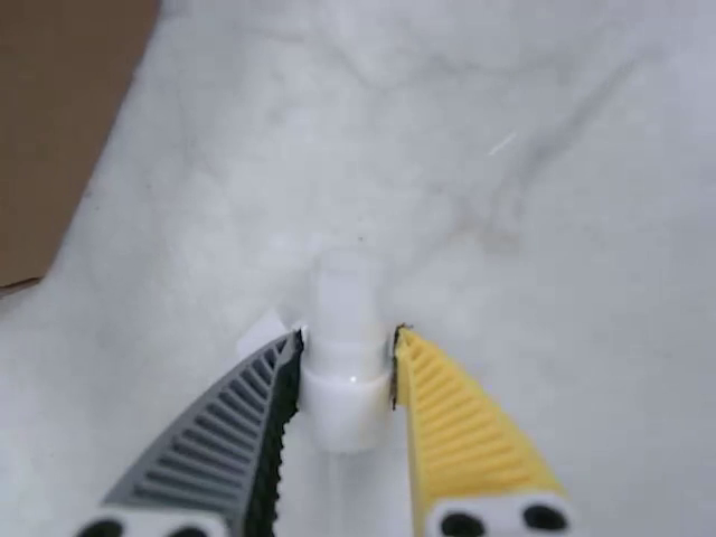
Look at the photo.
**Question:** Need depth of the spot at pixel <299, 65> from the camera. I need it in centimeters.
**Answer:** ~13.9 cm

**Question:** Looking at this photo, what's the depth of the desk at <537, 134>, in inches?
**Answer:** ~5.2 in

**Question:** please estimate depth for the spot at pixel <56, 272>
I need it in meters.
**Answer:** ~0.167 m

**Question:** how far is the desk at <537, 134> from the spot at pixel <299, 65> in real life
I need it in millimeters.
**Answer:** ~67 mm

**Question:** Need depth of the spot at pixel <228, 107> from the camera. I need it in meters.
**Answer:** ~0.145 m

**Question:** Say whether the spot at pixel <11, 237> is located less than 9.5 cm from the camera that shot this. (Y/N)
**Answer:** N

